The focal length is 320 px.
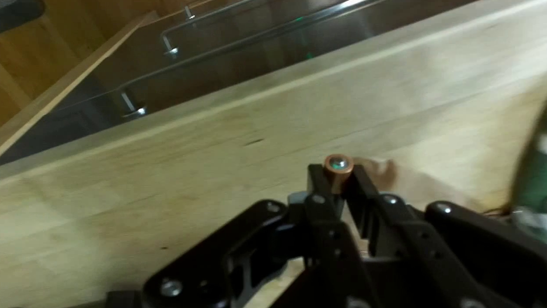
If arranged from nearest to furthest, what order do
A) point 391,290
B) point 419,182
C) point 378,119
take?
point 391,290
point 378,119
point 419,182

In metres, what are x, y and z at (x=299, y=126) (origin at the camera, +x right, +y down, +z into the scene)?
(0.016, -0.017, 0.197)

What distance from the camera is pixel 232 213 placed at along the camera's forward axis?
23.5 centimetres

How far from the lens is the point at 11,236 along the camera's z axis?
0.228 meters

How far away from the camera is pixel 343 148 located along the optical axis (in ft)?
0.690

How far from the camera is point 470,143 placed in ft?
0.709

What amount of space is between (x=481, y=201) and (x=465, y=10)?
0.486ft

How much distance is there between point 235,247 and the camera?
0.098 metres

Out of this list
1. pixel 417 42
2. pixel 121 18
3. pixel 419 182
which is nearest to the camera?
pixel 417 42

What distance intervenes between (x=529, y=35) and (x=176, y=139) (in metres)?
0.208

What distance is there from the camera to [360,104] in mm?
192

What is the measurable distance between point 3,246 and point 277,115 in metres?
0.221

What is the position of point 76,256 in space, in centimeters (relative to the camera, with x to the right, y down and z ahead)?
(-15.0, 7.8, 24.6)

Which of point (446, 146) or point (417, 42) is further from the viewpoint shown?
point (446, 146)

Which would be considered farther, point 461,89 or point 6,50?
point 6,50

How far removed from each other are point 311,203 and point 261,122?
0.265 feet

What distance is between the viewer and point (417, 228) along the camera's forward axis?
0.331 ft

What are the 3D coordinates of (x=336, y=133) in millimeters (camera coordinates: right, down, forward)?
(40, -13, 203)

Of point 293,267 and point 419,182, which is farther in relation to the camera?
point 293,267

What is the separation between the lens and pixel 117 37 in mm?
752

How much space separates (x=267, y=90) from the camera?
18.4 centimetres

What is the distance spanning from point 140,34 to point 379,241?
2.455ft
